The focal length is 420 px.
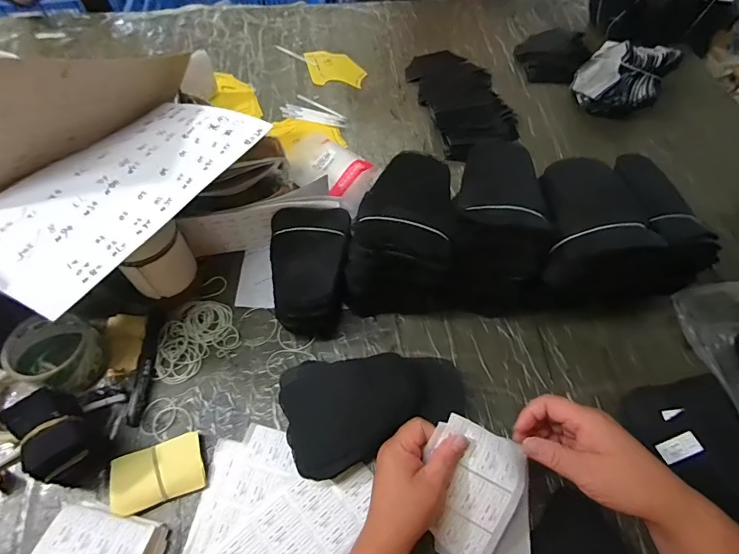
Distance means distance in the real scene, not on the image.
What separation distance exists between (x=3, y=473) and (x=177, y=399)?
0.180 metres

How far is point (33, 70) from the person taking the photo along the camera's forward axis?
0.410 metres

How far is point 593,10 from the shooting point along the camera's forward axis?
90.2cm

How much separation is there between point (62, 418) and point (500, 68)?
918 mm

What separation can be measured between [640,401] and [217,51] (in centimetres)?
94.1

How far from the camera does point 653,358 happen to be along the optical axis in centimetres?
55.1

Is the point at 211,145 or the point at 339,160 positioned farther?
the point at 339,160

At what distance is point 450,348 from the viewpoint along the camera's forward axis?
0.556m

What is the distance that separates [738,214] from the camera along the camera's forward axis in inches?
26.40

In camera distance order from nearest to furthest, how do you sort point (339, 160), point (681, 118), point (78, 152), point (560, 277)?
point (560, 277) → point (78, 152) → point (339, 160) → point (681, 118)

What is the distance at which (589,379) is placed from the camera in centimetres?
53.7

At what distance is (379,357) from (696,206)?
2.030 ft

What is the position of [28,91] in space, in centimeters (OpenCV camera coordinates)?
(-33.8, -18.4, 41.8)

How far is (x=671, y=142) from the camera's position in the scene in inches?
29.88

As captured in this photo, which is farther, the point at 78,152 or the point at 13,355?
the point at 78,152

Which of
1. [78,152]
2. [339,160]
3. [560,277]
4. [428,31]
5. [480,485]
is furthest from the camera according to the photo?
[428,31]

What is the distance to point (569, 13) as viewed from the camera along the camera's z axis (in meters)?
0.956

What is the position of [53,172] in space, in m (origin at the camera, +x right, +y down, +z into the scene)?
(-0.362, -0.120, 0.482)

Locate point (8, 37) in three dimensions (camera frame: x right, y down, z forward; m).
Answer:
(-0.746, -0.495, 0.871)

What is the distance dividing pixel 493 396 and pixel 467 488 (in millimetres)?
149

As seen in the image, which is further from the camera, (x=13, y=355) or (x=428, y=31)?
(x=428, y=31)

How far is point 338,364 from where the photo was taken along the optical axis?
0.497m

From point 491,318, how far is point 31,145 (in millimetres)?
588
